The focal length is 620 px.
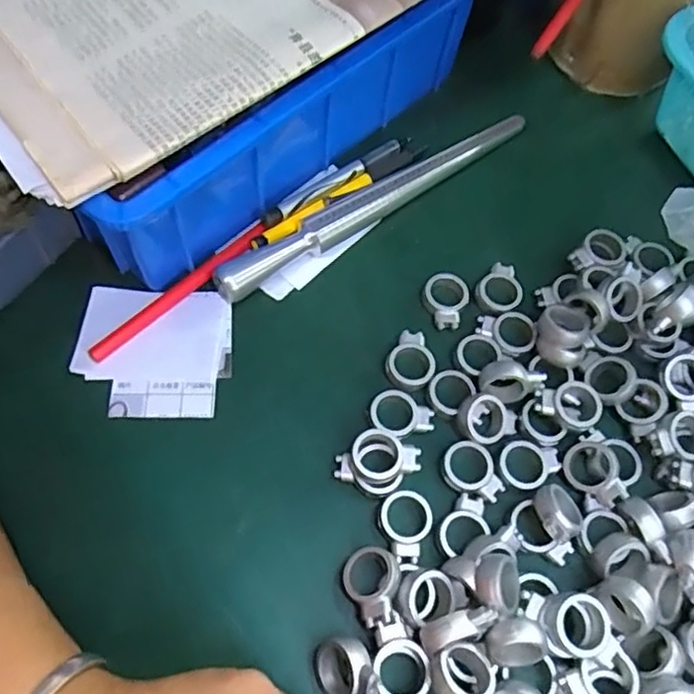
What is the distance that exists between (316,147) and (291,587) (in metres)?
0.246

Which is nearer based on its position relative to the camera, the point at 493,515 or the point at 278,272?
the point at 493,515

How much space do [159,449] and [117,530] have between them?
0.044 metres

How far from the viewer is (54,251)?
14.04 inches

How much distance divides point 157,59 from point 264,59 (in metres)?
0.053

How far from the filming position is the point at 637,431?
1.093 feet

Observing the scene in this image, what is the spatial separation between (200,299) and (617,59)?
323mm

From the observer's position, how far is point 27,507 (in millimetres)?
298

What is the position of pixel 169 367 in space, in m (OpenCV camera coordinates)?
(-0.096, 0.011, 0.336)

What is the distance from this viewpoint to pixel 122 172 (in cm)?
27.3

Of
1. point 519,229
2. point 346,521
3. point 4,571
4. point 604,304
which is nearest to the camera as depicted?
point 4,571

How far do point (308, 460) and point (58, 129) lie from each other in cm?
19.6

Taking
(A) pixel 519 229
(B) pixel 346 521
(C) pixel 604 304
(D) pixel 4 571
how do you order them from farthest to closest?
(A) pixel 519 229 > (C) pixel 604 304 > (B) pixel 346 521 > (D) pixel 4 571

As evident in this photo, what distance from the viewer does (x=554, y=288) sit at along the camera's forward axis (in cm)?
36.9

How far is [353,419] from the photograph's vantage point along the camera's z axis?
1.079 feet

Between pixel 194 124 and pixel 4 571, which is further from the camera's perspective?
pixel 194 124

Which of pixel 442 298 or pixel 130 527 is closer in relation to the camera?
pixel 130 527

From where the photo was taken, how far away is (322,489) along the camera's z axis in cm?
31.6

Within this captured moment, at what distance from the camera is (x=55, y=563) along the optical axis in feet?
0.953

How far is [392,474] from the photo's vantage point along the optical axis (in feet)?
1.000

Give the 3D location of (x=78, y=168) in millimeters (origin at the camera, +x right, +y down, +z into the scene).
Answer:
(-118, -78, 274)

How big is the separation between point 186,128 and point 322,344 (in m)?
0.133

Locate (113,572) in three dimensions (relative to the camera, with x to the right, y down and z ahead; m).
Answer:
(-0.110, 0.106, 0.291)
